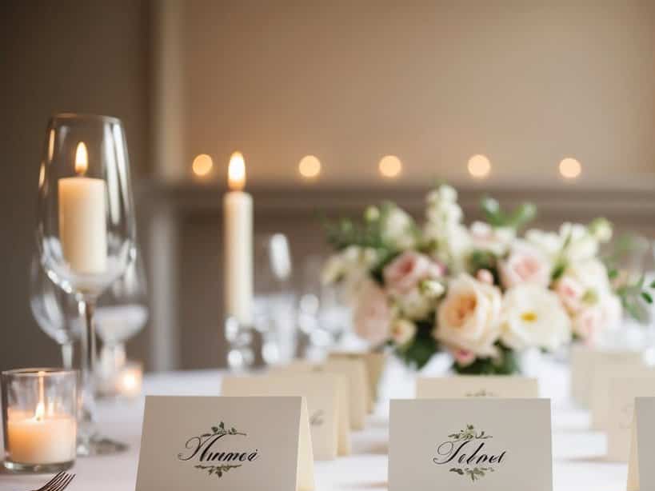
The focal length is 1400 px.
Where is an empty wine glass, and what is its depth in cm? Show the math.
Location: (85, 229)
Edges: (82, 114), (88, 454)
Apparent size = √((88 − 82)² + (454 − 114)²) = 340 px
Real size ≈ 22.0 cm
Depth = focal length × real size ÷ apparent size = 1400 × 22.0 ÷ 340 = 90.6 cm
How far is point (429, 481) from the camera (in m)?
0.754
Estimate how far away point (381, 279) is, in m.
1.109
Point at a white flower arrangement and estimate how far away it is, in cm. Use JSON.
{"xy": [481, 282], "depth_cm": 104.2}
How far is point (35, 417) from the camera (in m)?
0.834
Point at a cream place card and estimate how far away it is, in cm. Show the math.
Location: (224, 451)
Edges: (141, 453), (310, 449)
Apparent size = √((310 − 141)² + (453 − 449)²) = 169 px
Real size ≈ 9.2 cm
Depth = focal length × real size ÷ apparent size = 1400 × 9.2 ÷ 169 = 76.2 cm
